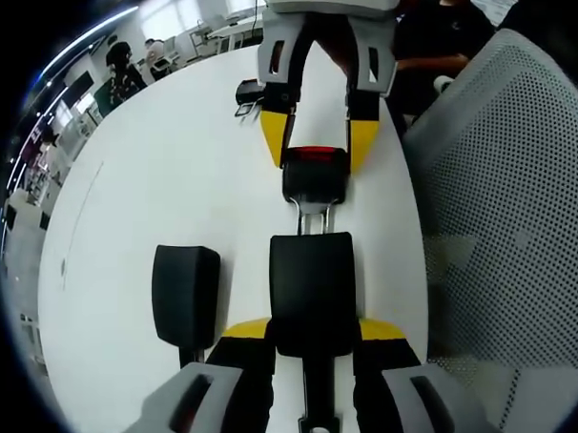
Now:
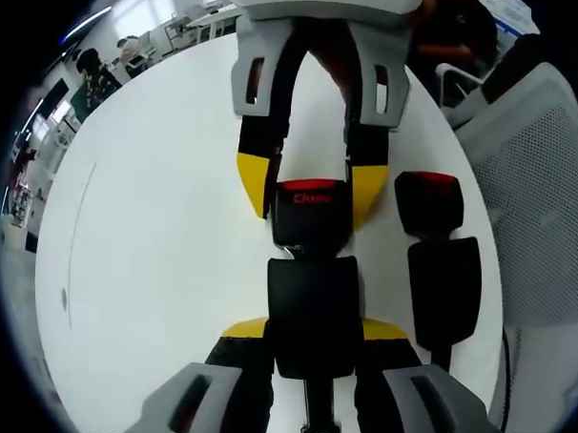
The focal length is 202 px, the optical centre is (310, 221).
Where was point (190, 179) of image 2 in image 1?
[154, 176]
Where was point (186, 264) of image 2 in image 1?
[137, 235]
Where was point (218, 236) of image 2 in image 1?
[158, 217]
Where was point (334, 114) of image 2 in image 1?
hidden
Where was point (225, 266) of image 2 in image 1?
[155, 238]
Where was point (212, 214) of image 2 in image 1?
[158, 201]
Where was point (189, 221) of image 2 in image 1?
[145, 206]
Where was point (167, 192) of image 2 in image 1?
[140, 184]
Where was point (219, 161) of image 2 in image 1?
[174, 163]
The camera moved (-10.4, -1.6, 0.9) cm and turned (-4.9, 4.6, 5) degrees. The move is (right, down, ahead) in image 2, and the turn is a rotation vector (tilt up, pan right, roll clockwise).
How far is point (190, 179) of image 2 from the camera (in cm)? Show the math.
Same point in image 1: (154, 176)
Lens distortion: too large to triangulate
Estimated depth ≈ 16.4 cm
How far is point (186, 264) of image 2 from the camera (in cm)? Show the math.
Same point in image 1: (137, 235)
Lens distortion: too large to triangulate
Estimated depth ≈ 13.8 cm
